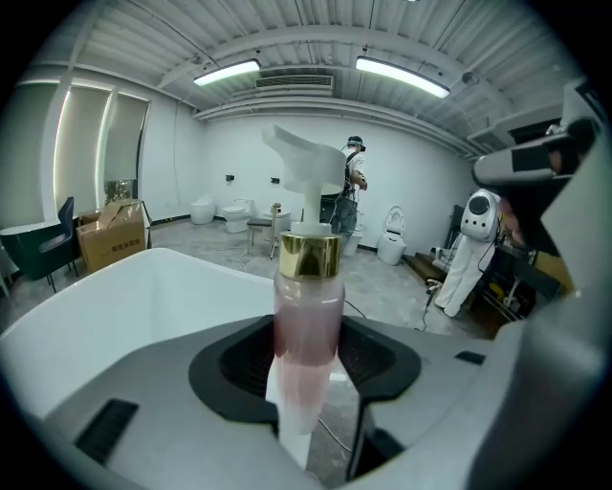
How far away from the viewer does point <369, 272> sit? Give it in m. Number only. 1.971
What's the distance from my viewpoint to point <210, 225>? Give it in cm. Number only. 285.8
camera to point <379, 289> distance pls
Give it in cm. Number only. 158.6
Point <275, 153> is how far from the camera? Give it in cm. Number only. 267.7
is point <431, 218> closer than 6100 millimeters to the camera yes
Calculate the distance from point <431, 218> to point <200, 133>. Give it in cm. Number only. 572.5
